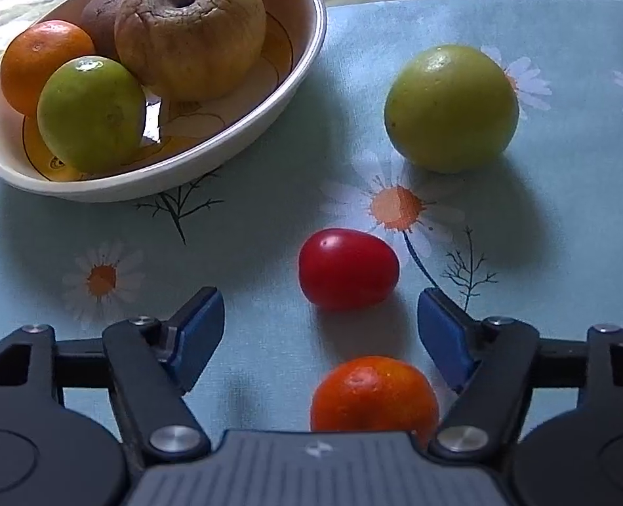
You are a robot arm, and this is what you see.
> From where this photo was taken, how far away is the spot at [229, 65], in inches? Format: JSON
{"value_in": 8.0}
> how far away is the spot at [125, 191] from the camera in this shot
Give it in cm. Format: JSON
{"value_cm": 19.0}
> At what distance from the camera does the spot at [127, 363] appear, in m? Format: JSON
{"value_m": 0.082}
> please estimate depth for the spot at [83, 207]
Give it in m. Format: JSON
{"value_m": 0.219}
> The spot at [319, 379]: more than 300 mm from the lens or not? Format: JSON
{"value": false}
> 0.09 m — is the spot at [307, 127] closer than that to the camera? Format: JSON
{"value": false}
